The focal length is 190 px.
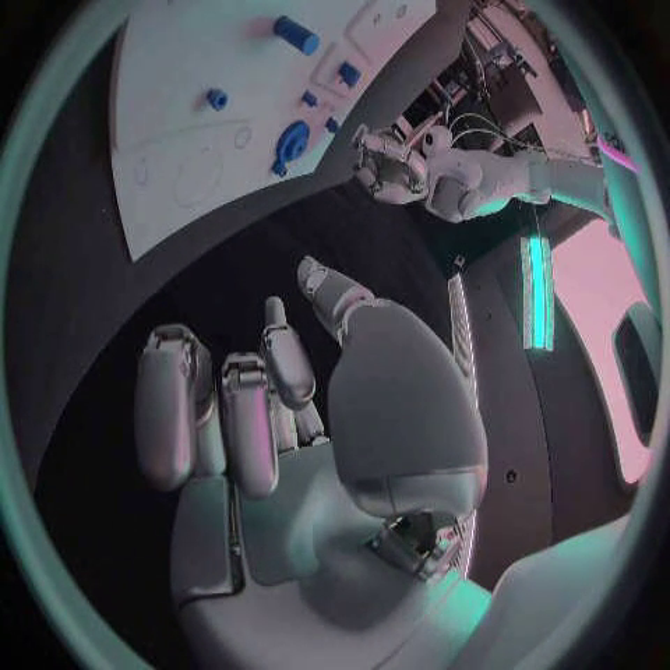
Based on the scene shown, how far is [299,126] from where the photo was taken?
7.92 inches

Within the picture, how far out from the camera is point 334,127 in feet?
0.84
